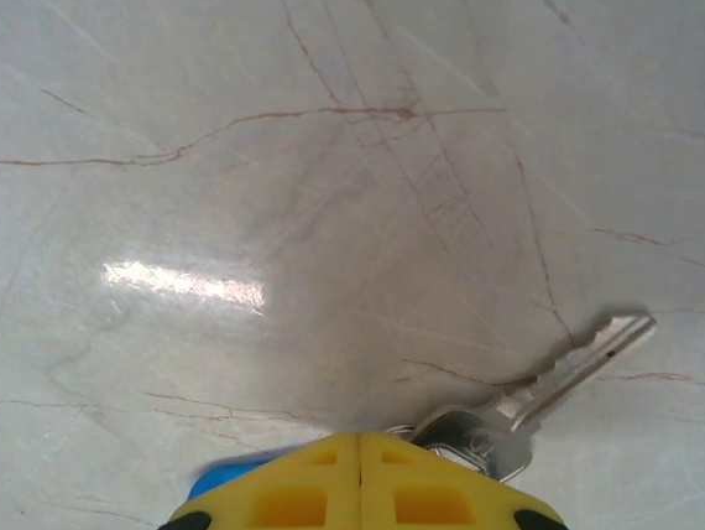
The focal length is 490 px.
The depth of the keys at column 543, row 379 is 3.5 inches.
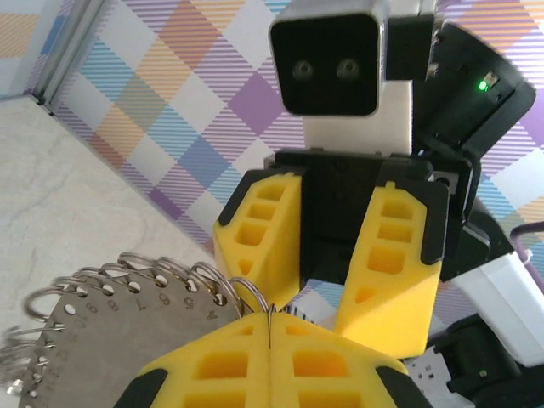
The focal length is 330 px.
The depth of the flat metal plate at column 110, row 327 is 4.7 inches.
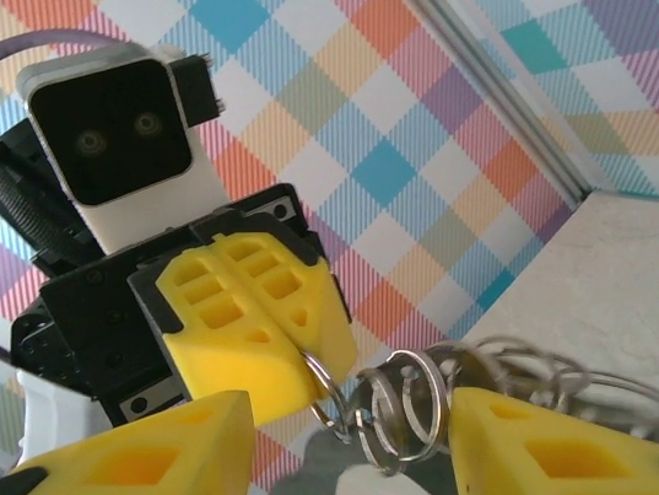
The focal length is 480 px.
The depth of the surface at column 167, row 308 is 5.4 inches.
